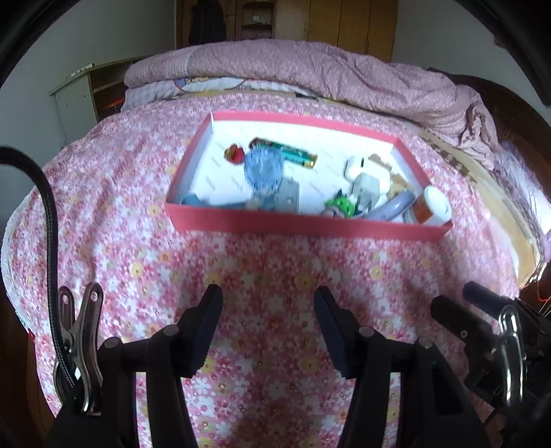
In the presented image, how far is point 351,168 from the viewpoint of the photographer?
208 millimetres

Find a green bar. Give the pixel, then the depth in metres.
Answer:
[283, 155], 0.222 metres

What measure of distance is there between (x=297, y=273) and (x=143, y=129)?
1.157ft

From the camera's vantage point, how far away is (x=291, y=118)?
0.248 meters

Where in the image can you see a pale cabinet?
(79, 100)

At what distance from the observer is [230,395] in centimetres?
10.4

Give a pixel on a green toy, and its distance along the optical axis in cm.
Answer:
(340, 204), 17.4 cm

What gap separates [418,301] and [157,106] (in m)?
0.618

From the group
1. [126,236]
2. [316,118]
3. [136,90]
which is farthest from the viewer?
[136,90]

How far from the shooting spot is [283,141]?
0.832 feet

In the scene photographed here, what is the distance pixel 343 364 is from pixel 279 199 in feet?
0.474

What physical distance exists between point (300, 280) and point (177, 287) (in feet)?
0.303

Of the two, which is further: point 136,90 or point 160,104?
point 136,90

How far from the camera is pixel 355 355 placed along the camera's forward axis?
0.066 meters

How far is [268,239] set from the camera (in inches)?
6.72

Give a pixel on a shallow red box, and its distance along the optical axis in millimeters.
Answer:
(303,226), 160 millimeters

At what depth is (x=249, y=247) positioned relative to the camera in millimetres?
166

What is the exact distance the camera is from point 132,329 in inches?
4.72

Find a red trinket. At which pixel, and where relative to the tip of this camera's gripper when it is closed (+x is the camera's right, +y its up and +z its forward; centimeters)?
[235,153], offset (-3.3, 12.3, 8.3)

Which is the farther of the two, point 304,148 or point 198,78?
point 198,78

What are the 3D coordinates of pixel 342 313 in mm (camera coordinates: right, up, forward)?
(35, -36, 88)

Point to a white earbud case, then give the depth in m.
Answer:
(354, 165), 0.206 m

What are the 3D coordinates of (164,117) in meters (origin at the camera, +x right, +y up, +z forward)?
(-0.203, 0.237, 0.339)
